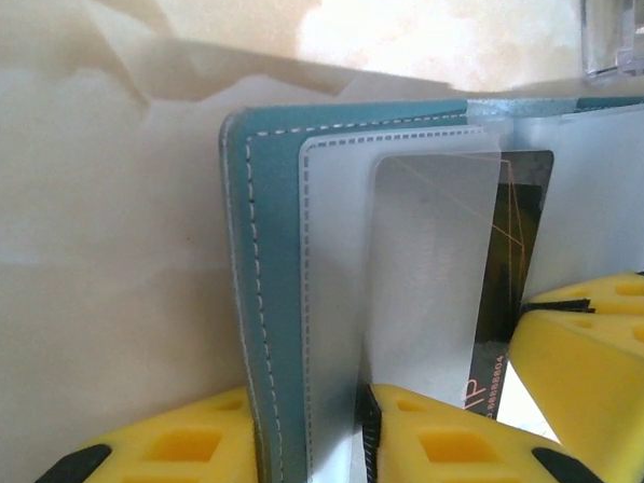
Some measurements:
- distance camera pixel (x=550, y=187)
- About 4.4 inches
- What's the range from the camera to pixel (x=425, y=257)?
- About 3.6 inches
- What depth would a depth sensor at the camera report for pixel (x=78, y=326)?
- About 2.7 inches
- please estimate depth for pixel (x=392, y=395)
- About 3.2 inches
